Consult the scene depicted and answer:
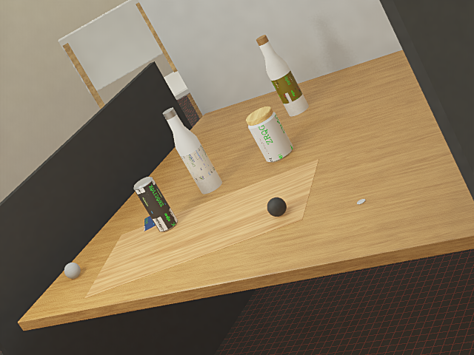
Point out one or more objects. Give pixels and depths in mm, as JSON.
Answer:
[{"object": "ball", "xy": [72, 270], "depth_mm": 2393}]

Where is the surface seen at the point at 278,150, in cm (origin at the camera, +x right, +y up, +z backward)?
(10.1, 6.7, -241.8)

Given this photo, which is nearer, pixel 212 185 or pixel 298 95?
pixel 212 185

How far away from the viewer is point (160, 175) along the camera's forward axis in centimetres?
279.8

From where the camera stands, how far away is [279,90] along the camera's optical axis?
2655mm

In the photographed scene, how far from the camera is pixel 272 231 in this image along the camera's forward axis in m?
2.089

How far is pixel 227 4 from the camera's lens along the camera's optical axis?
2.875 m

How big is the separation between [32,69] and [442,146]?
414.8 centimetres

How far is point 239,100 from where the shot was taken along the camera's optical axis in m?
3.045

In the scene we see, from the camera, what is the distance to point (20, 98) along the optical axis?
5.707m

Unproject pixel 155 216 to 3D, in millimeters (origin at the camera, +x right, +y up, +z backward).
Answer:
(-196, -94, -2368)

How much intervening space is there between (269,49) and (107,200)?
2.112 feet

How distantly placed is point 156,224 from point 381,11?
2.865ft

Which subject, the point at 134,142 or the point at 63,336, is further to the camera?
the point at 134,142

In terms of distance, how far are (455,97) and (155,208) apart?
958 mm

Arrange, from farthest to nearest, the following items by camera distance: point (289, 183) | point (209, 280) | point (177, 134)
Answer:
point (177, 134) → point (289, 183) → point (209, 280)

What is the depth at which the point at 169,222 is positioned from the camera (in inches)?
93.55

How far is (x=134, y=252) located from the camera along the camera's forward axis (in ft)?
7.777
